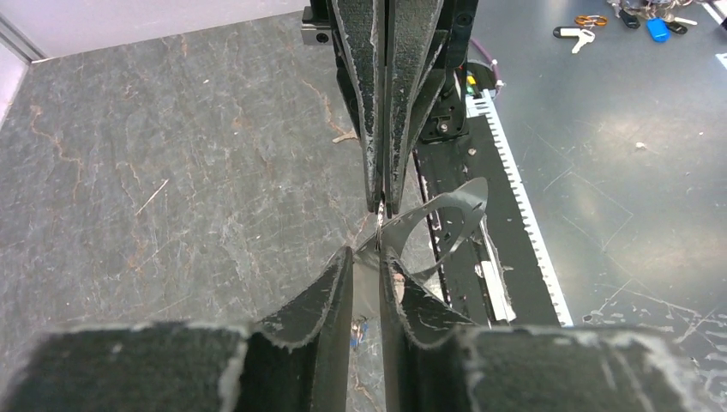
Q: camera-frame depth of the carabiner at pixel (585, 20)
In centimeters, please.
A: 60.4
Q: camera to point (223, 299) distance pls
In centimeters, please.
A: 46.0
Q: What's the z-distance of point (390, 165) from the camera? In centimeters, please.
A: 13.5
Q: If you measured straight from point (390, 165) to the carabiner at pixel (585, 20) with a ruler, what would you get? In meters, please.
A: 0.653
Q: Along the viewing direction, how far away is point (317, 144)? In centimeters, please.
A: 55.5
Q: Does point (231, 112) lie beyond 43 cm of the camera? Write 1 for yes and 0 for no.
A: 1
